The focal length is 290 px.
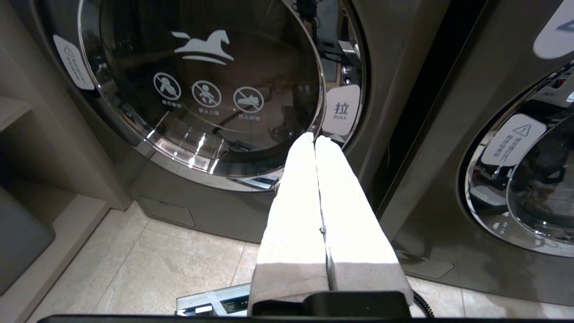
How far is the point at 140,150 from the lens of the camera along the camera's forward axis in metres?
0.646

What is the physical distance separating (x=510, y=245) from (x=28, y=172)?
4.361 feet

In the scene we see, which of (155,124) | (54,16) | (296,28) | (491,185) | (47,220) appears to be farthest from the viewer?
(47,220)

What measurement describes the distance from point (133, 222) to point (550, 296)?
1.247 m

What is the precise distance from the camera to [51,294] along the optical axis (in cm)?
81.0

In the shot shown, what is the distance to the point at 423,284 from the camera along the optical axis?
0.863 m

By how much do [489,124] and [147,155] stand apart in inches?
25.71

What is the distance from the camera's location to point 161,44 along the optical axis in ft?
1.510

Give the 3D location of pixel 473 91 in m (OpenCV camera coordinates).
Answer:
(0.266, -0.105, 0.416)

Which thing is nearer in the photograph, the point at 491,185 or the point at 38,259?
the point at 491,185

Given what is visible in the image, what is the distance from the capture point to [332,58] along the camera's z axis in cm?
41.7

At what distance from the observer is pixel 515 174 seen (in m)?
0.493

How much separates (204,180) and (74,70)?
0.320 meters

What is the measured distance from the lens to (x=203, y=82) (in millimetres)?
494

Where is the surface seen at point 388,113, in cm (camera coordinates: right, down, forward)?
(16.5, -8.4, 48.0)

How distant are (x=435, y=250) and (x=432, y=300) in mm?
214

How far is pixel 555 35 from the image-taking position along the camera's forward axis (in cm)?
33.2

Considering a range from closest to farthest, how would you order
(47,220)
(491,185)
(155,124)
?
1. (491,185)
2. (155,124)
3. (47,220)

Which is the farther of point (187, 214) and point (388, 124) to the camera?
point (187, 214)

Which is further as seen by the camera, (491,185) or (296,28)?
(491,185)

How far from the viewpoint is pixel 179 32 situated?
0.440 meters

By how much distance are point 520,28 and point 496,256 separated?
557 millimetres

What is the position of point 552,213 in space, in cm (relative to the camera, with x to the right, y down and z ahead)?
(50.9, 9.5, 55.7)
